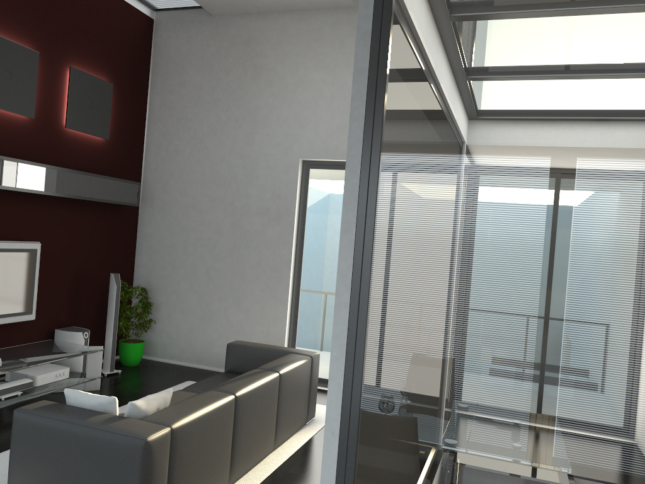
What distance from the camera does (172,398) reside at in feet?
14.7

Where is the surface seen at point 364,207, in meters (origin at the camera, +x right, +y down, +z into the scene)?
(0.13, -0.11, 1.76)

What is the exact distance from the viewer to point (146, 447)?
2882mm

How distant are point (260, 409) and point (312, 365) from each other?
114 cm

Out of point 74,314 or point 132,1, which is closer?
point 74,314

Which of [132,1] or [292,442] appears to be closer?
[292,442]

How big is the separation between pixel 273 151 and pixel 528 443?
5644 mm

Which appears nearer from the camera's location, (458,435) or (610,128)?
(610,128)

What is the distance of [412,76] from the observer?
1.72 metres

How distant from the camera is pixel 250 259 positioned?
6916 millimetres

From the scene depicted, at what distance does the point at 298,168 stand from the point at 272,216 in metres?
0.67

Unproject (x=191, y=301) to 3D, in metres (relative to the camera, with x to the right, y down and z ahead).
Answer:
(-1.69, 0.76, 7.18)

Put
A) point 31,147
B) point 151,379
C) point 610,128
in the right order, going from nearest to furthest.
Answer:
1. point 610,128
2. point 31,147
3. point 151,379

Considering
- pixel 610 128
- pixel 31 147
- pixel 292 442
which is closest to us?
pixel 610 128

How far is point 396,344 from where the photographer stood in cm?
172

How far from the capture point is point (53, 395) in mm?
5540

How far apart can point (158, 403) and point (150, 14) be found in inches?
228

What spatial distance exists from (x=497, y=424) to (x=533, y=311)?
0.34 m

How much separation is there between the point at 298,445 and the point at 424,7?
3897 mm

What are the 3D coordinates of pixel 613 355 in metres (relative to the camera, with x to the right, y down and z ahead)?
(0.80, 0.31, 1.52)

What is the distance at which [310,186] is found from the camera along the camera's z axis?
6789mm

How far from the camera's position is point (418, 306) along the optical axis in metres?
1.70

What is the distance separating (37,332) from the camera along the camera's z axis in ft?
19.7
